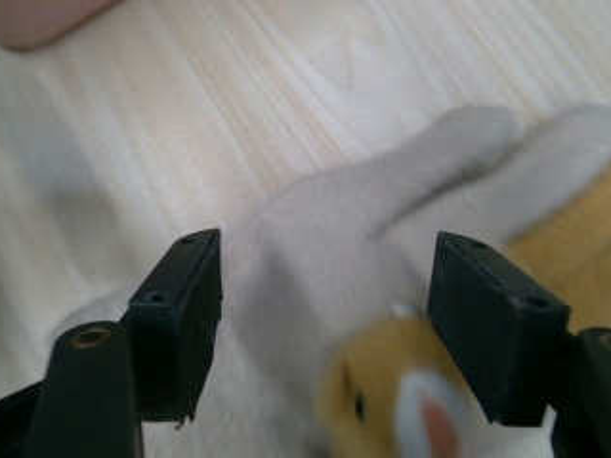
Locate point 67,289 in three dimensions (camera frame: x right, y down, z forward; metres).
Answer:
(-0.089, 0.022, 0.150)

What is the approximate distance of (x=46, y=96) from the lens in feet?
0.54

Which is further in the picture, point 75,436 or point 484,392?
point 484,392

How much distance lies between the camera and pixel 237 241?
12.1cm

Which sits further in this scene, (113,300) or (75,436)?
(113,300)

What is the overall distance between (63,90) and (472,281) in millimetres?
169

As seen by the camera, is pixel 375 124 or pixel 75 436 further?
pixel 375 124

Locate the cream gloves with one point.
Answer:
(331, 287)

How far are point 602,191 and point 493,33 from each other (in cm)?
7.5

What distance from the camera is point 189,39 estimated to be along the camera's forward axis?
0.549 ft

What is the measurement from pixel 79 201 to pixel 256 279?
83mm

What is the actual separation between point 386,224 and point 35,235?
5.20 inches

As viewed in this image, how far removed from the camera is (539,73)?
16.1 cm

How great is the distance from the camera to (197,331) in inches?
3.07

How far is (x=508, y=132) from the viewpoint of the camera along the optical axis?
0.413 ft

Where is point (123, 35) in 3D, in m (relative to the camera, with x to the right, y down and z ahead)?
(-0.076, -0.081, 0.168)

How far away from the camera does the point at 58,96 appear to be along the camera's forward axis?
16.4 centimetres

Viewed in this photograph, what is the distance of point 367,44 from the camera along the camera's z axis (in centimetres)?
16.5
